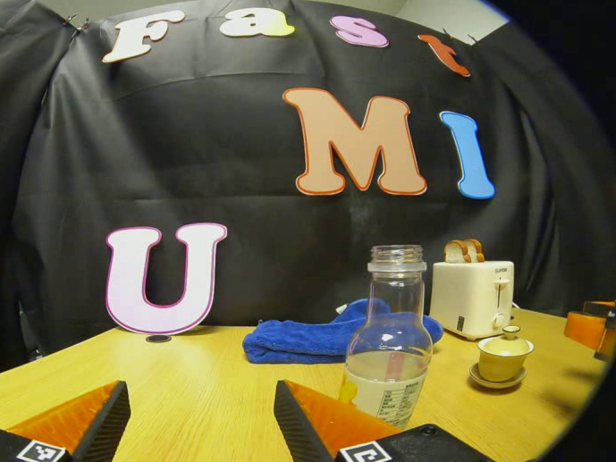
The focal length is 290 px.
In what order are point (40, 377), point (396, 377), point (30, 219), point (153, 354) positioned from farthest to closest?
point (30, 219) > point (153, 354) > point (40, 377) > point (396, 377)

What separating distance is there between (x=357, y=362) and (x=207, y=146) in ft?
2.16

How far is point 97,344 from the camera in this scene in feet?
1.29

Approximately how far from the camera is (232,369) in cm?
36.5

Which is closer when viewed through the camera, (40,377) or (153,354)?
(40,377)

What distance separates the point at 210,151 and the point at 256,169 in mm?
130

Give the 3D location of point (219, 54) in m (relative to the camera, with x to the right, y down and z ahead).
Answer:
(-0.204, -0.619, 0.697)

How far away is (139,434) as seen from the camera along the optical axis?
0.16 meters

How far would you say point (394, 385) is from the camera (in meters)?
0.16

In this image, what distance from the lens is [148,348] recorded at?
421 millimetres

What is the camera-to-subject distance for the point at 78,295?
0.55 meters

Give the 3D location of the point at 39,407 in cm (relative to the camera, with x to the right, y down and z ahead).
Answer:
(-26.4, 21.7, 14.4)

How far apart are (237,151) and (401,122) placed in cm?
44.7

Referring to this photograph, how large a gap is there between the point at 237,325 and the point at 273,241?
0.23m

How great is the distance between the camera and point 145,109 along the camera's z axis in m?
0.65

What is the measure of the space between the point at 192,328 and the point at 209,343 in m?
0.13

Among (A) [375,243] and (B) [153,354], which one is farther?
(A) [375,243]

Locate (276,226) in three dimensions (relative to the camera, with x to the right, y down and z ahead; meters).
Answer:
(-0.070, -0.011, 0.642)

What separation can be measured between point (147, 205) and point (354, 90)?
2.179ft

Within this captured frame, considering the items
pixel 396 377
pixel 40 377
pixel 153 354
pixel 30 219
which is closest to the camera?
pixel 396 377

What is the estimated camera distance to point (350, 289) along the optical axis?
0.64 m

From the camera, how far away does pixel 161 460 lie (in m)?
0.14
